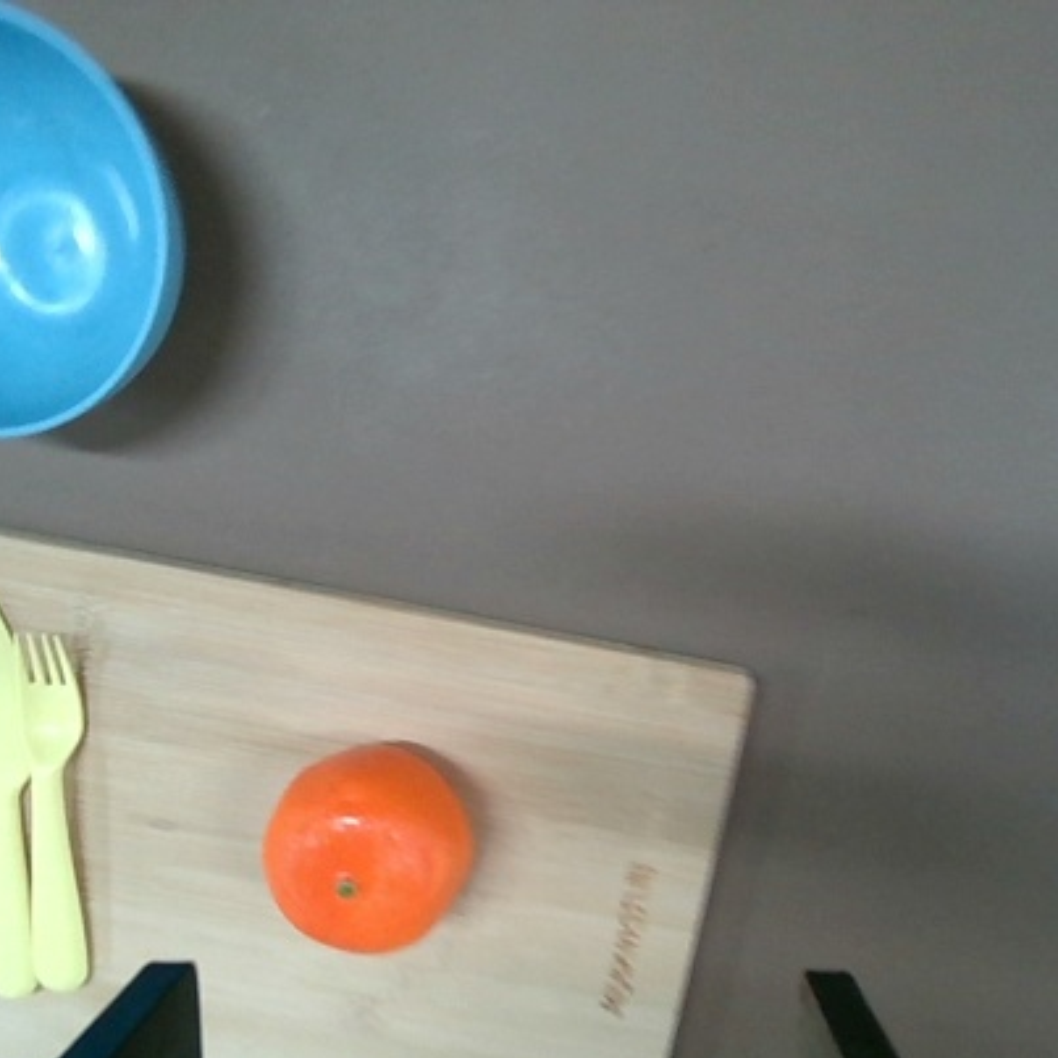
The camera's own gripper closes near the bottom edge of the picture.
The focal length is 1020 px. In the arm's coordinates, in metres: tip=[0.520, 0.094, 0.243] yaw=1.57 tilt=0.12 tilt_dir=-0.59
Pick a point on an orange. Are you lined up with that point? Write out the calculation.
Orange: pixel (368, 846)
Going straight down, the gripper lands at: (577, 690)
Offset right in the picture ~ -0.071 m
Offset up in the picture ~ -0.043 m
Picture right, in the arm's axes = (cos(yaw), sin(yaw)) = (cos(1.57), sin(1.57)) = (0.001, 1.000)
Picture up, in the arm's axes = (-sin(yaw), cos(yaw)) = (-1.000, 0.001)
Move = offset right * picture right + offset up * picture up = -0.071 * (0.001, 1.000) + (-0.043) * (-1.000, 0.001) = (0.043, -0.071) m
Goal = tip + move = (0.520, 0.094) + (0.043, -0.071) = (0.563, 0.023) m
Distance to move = sqrt(0.043**2 + (-0.071)**2) = 0.083 m
Lined up (within 0.02 m)? 0.083 >= 0.02, so no
